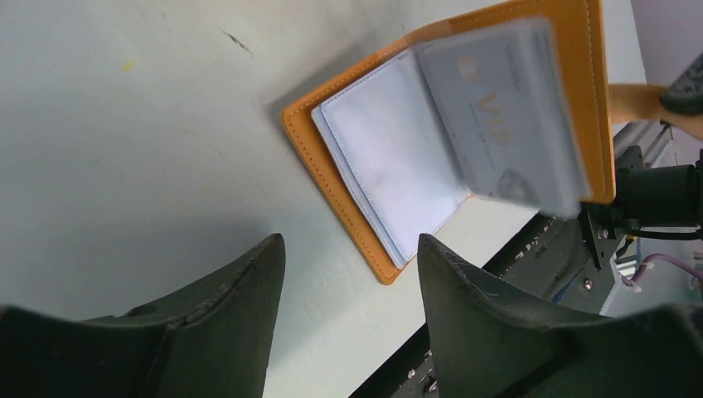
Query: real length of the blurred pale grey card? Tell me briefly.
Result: 89 millimeters or so.
